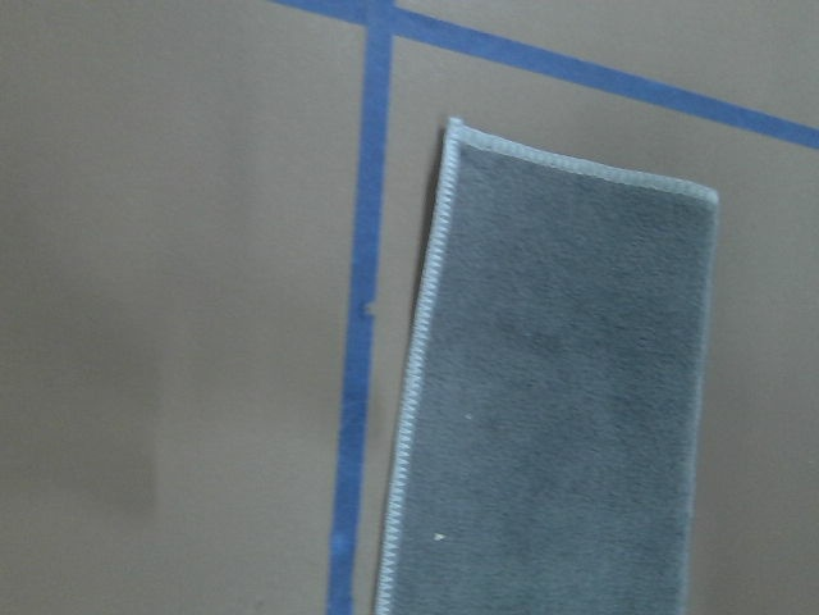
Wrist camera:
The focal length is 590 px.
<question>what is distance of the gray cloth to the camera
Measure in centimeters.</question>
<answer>Approximately 23.5 centimeters.</answer>
